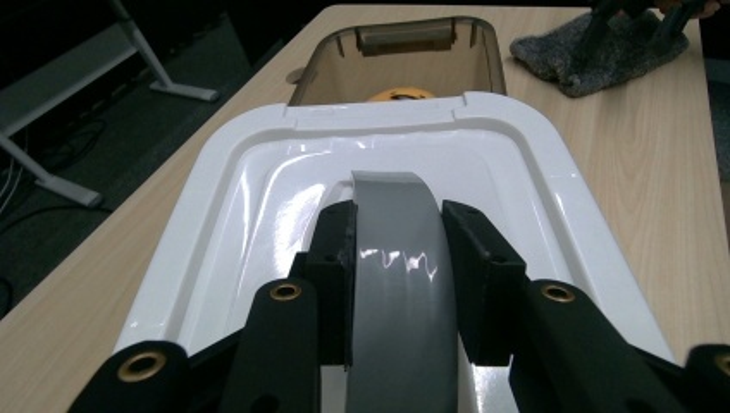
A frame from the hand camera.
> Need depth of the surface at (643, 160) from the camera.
36.4 cm
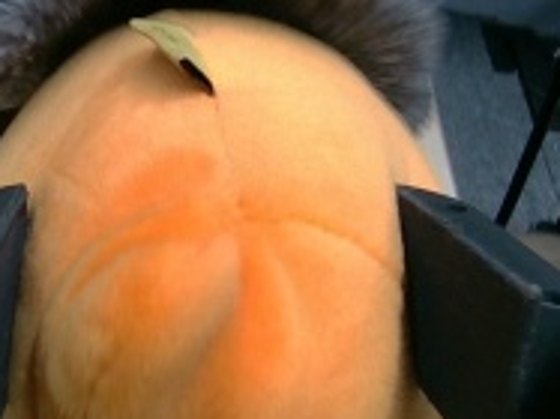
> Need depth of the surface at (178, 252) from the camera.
7.9 cm
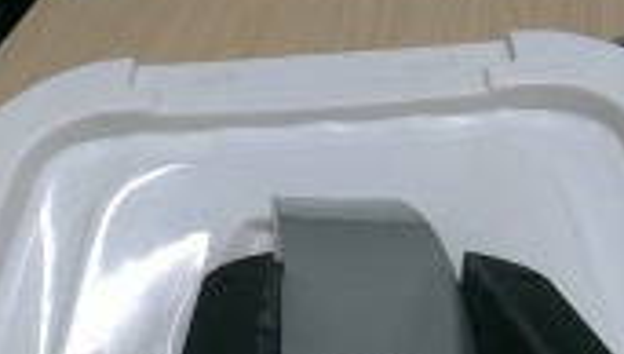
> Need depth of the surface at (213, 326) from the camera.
8.4 cm
